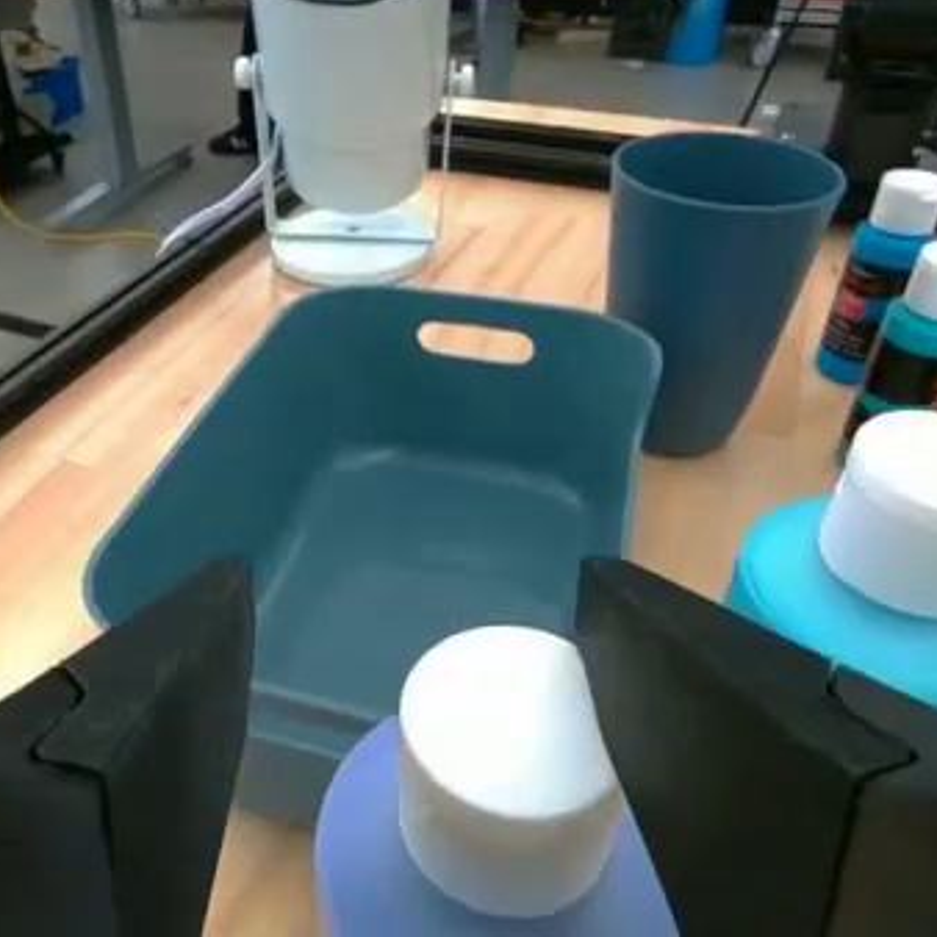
How long would the dark blue cup at 711,253 be if I held it up to a ruler?
Options: 82 millimetres | 131 millimetres | 209 millimetres | 335 millimetres
131 millimetres
How wide does the hand have to open to take the dark blue cup at 711,253?
Options: 41 millimetres | 69 millimetres
69 millimetres
Roughly how far is the white cap at 932,522 from the dark blue cup at 711,253 in the actual scene?
Options: 214 millimetres | 62 millimetres | 115 millimetres | 33 millimetres
214 millimetres
Given the dark blue cup at 711,253 and the white cap at 932,522, return the one farther from the camera.
Options: the white cap | the dark blue cup
the dark blue cup
